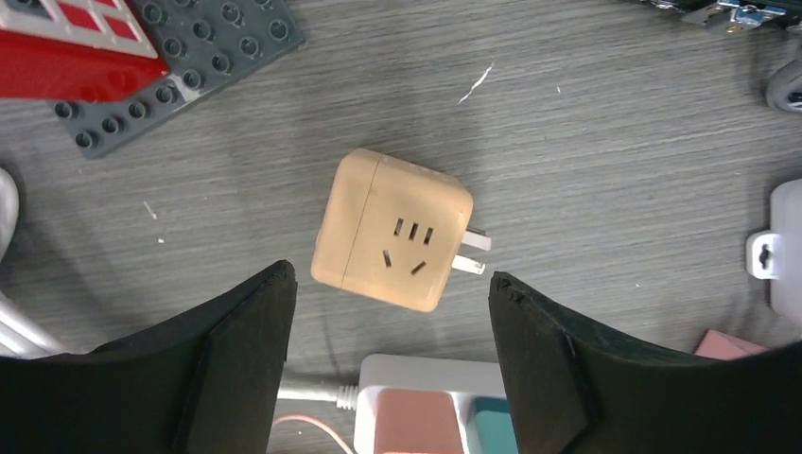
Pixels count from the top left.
How far am I from the plug, measured at the fingertips? (Unit: millimeters) Tell me briefly.
That's about 24mm.
